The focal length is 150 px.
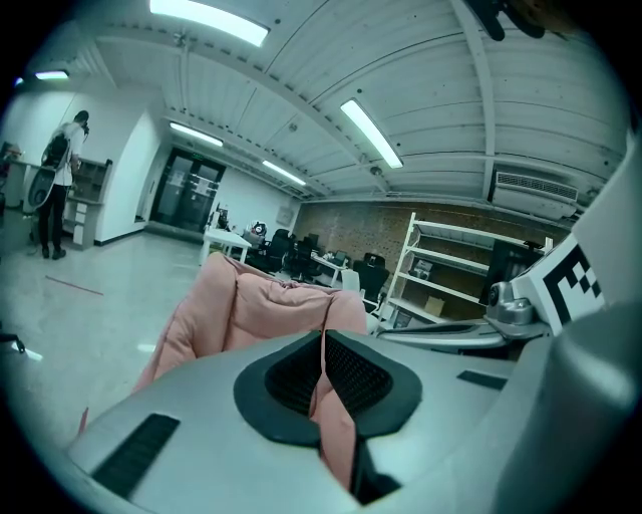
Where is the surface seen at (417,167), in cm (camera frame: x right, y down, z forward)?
(169.4, -158.8, 219.3)

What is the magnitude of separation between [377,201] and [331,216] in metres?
1.443

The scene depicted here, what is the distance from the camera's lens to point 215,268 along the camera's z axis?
451 millimetres

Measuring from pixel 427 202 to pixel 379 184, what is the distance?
108.1cm

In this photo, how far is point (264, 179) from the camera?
4.420m

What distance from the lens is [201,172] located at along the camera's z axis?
3.427 metres

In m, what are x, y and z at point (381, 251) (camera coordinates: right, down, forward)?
(1.281, -0.114, 3.125)

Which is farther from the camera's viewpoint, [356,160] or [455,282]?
[356,160]

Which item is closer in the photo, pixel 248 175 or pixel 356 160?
pixel 356 160

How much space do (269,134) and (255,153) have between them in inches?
30.97

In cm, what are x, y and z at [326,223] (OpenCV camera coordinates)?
(13.7, -100.3, 447.3)

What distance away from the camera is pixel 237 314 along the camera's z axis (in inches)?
18.05

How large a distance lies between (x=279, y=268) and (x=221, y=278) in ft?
7.692

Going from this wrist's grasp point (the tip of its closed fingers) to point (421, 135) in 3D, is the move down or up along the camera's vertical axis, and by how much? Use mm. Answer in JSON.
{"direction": "up", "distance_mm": 1720}

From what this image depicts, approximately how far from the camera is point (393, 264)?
2.892 meters

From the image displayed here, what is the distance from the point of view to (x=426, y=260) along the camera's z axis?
2.294m

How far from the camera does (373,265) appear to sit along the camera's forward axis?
6.368ft

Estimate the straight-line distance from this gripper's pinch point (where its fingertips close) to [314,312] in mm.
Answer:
474

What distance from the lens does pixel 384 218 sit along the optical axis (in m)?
3.241

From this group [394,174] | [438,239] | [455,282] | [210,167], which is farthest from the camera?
[210,167]

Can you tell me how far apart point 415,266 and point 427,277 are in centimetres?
32.2

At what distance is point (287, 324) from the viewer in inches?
19.89

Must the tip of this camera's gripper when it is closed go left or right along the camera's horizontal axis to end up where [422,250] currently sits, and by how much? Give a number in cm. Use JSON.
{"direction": "right", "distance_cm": 150.7}

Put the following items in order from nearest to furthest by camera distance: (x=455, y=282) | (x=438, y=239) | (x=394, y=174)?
(x=455, y=282)
(x=438, y=239)
(x=394, y=174)

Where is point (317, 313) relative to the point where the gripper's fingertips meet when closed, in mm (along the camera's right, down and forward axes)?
(-25, 166, 451)

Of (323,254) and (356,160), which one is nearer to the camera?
(356,160)

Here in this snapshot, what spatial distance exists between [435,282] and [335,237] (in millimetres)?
2648
